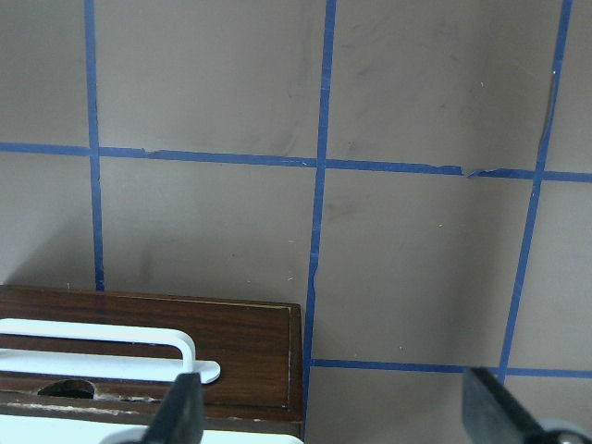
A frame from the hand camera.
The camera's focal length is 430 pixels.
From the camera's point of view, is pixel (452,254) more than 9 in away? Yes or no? Yes.
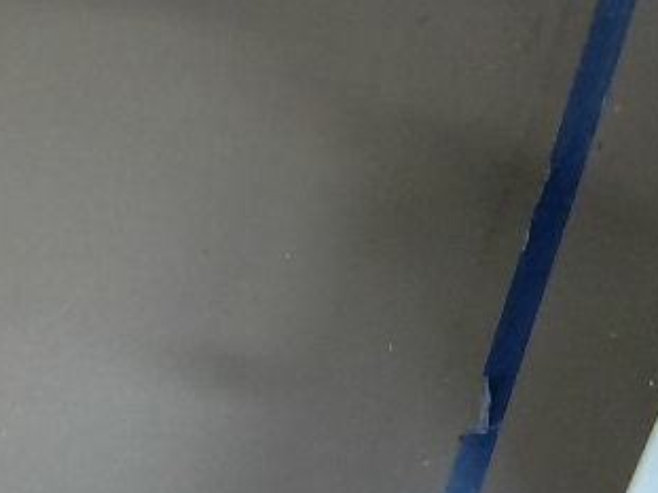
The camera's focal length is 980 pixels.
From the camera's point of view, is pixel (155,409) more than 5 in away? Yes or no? Yes.
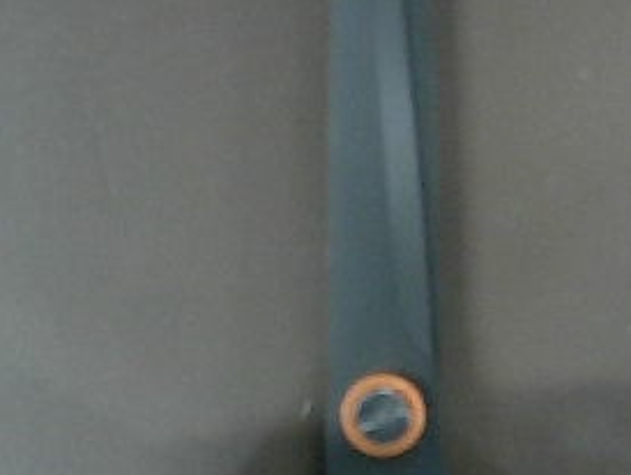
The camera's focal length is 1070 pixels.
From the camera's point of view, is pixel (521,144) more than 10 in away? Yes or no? No.
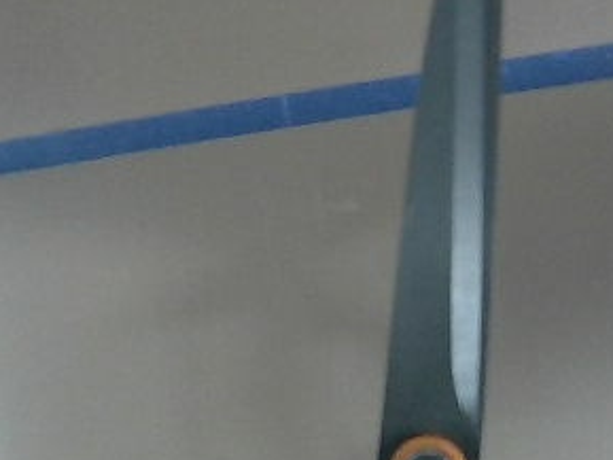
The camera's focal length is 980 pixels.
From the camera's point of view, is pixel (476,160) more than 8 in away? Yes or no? No.
